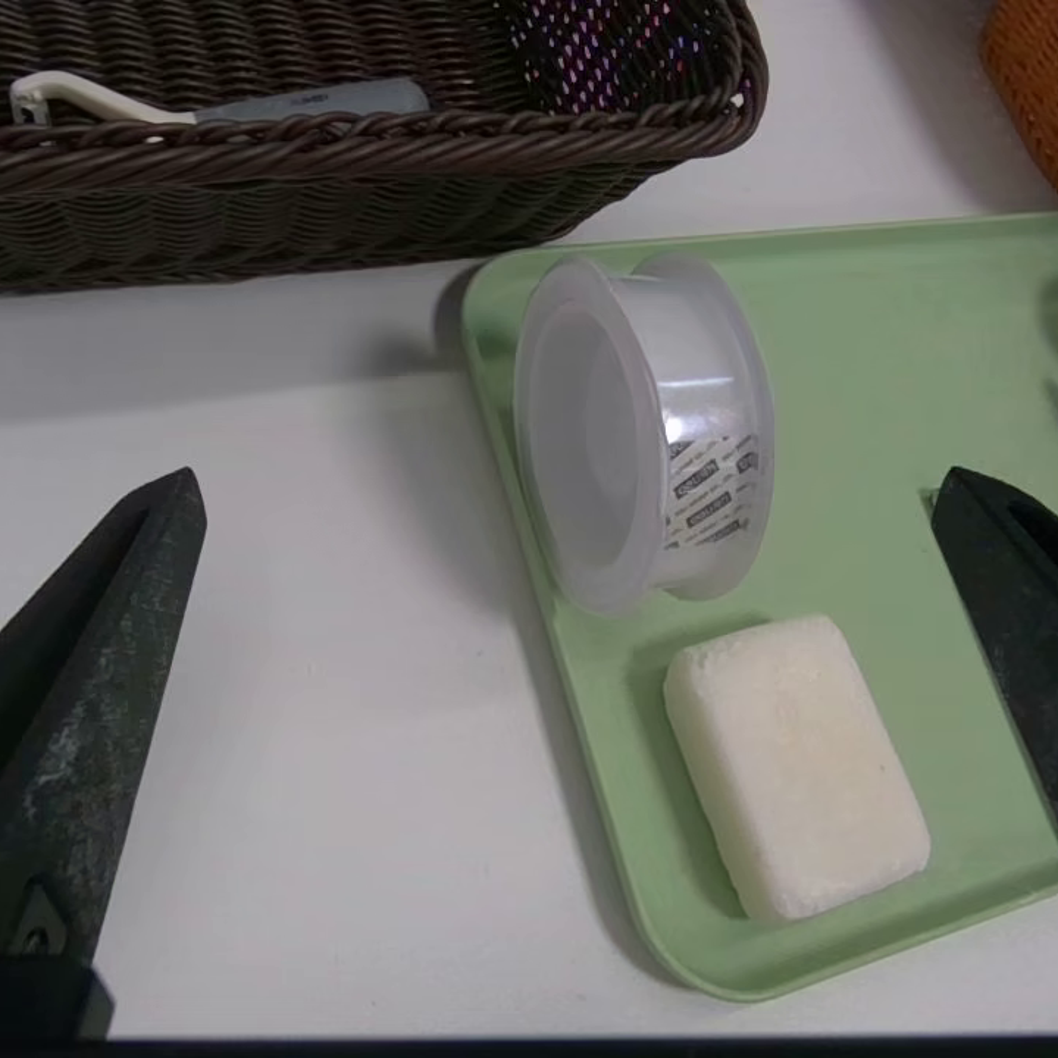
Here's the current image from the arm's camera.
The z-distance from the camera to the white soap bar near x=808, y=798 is 282 mm.
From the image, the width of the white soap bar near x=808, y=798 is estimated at 62 mm.
